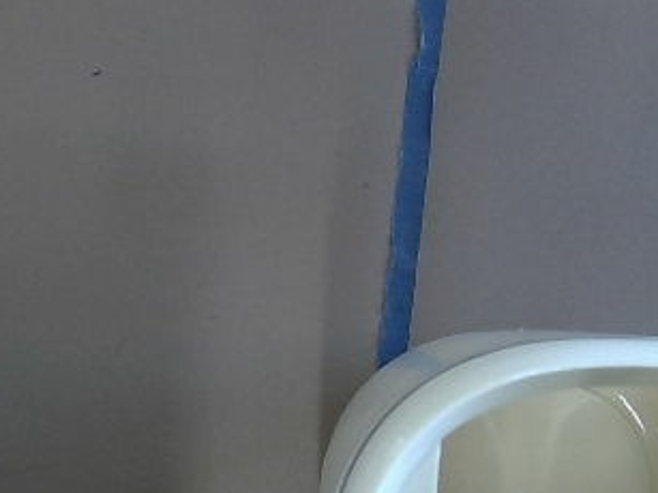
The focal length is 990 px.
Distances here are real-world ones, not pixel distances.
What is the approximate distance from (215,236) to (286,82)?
2.27 inches

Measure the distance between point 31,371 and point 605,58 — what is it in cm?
22.3

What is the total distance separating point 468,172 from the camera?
345 millimetres

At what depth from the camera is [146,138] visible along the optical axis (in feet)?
1.12

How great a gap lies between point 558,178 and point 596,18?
0.06 meters

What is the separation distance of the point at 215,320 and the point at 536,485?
0.404 feet

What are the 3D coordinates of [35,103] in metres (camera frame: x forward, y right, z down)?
(0.339, -0.101, -0.049)

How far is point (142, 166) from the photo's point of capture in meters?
0.34

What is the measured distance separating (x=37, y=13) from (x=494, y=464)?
0.716 feet

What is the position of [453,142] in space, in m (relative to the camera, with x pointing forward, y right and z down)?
(0.345, 0.042, -0.035)

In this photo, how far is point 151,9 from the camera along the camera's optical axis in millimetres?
342

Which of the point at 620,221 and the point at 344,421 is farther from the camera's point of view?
the point at 620,221

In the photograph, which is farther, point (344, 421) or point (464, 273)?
point (464, 273)

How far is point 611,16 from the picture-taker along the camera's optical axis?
1.145 ft

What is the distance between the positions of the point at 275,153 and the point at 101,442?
4.60 inches

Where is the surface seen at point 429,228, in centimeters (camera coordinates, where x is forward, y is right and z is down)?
(34.4, 3.4, -0.6)

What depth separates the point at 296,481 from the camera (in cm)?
33.9

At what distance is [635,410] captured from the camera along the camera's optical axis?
339 millimetres

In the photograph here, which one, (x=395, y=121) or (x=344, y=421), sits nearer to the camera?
(x=344, y=421)

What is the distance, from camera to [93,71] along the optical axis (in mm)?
340

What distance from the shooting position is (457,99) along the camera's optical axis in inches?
13.61
